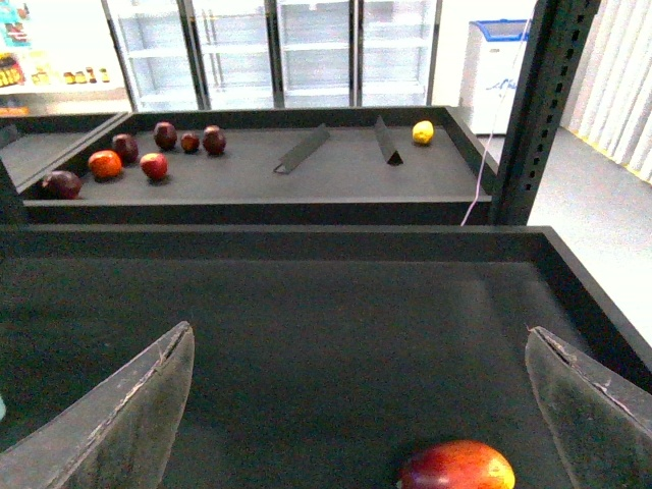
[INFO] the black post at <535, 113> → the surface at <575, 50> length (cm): 10.3
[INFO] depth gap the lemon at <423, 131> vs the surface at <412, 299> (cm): 62.3
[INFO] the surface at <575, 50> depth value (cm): 61.8
